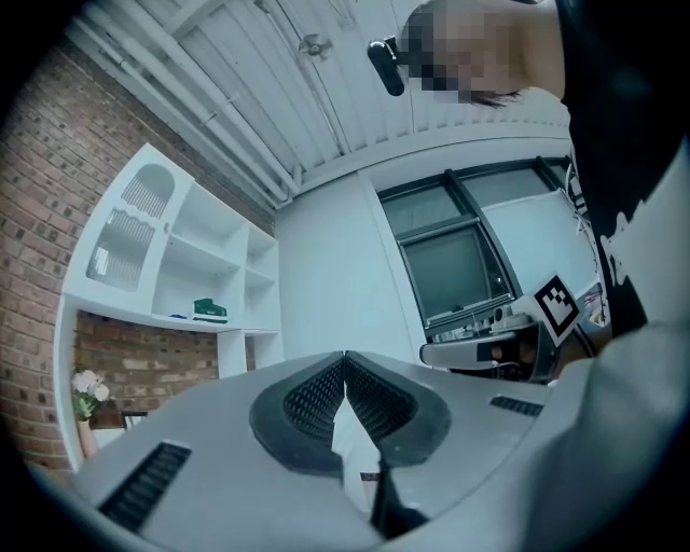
Measured in 3D, the distance from the probable tissue pack @ [210, 312] to the spot at pixel [382, 375] is 77 cm.
Measured in 3D, the distance from the spot at pixel [322, 306] to the spot at pixel [460, 345] is 113 cm.
Measured in 3D, the distance from the spot at pixel [349, 292] to the spot at pixel [222, 281] is 83 cm.
Measured in 3D, the distance from the spot at pixel [383, 333] to the spot at pixel [371, 211] is 100 cm.
Relative to the camera, the probable tissue pack @ [210, 312] sits at a depth of 56 cm.
The distance between the lens and the spot at pixel [383, 333] is 103 cm.
From the viewpoint of this photo, the spot at pixel [222, 281] is 80 cm away.
